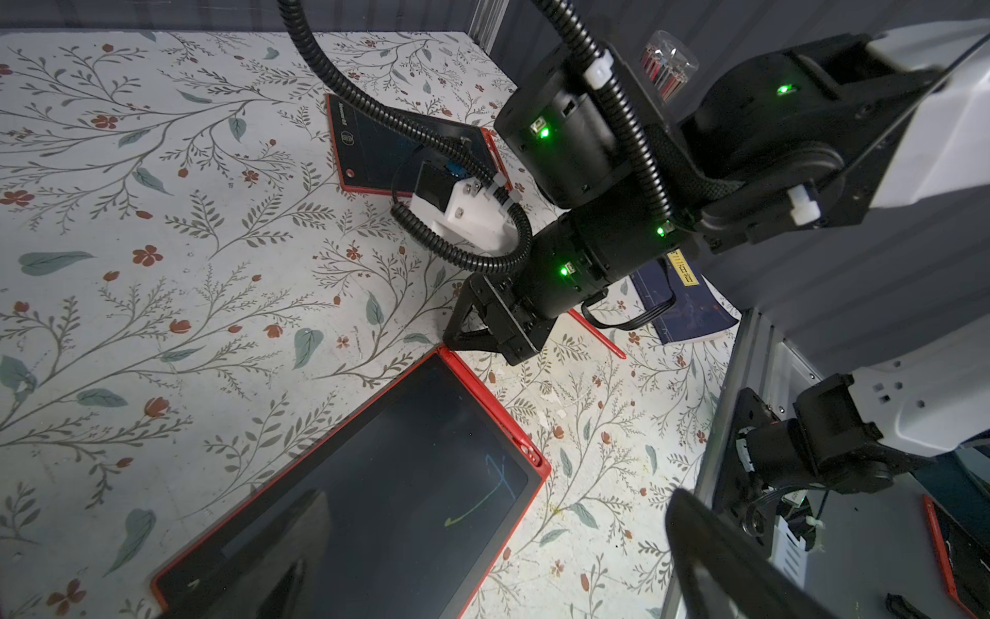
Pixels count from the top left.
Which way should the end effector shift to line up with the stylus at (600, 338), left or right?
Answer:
right
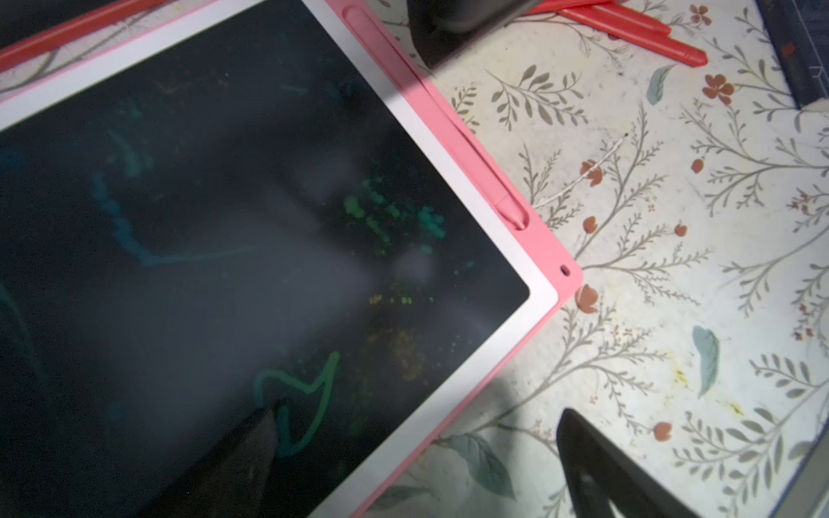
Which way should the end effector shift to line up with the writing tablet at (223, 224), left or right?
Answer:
left
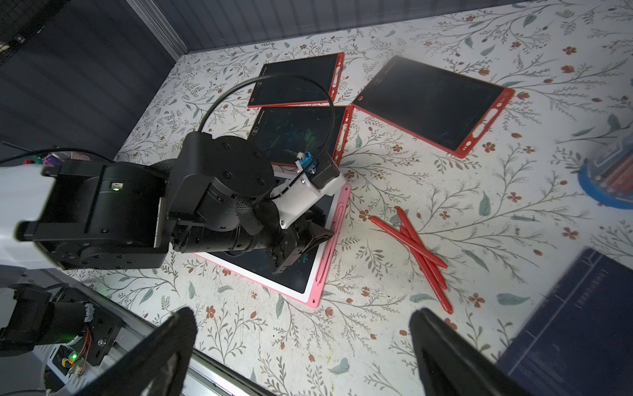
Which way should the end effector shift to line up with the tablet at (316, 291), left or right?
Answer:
right
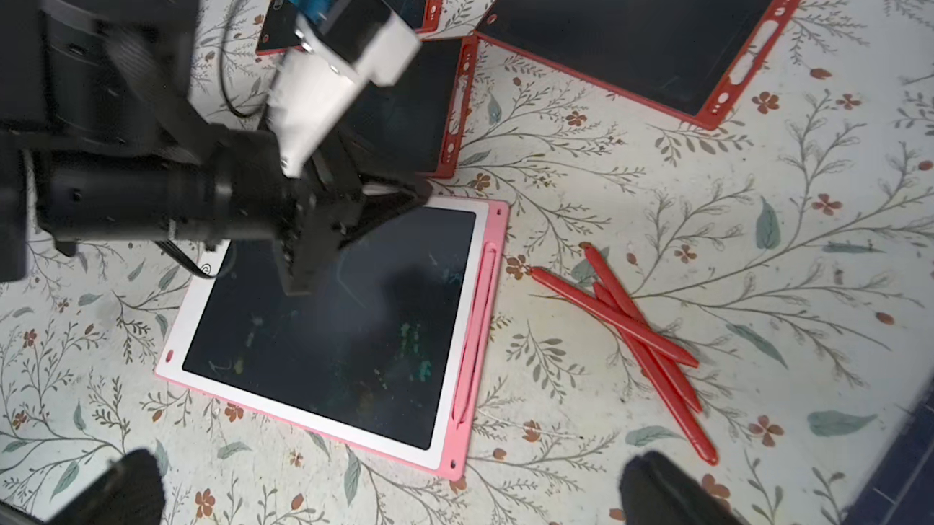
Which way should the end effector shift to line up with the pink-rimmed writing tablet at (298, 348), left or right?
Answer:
left
